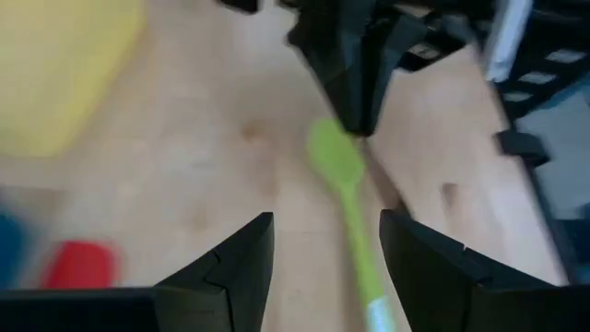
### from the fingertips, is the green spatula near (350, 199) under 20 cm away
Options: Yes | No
Yes

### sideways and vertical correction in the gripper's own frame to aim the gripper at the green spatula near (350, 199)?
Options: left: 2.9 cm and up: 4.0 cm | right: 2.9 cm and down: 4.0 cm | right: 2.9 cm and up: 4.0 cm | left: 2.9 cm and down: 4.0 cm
right: 2.9 cm and down: 4.0 cm

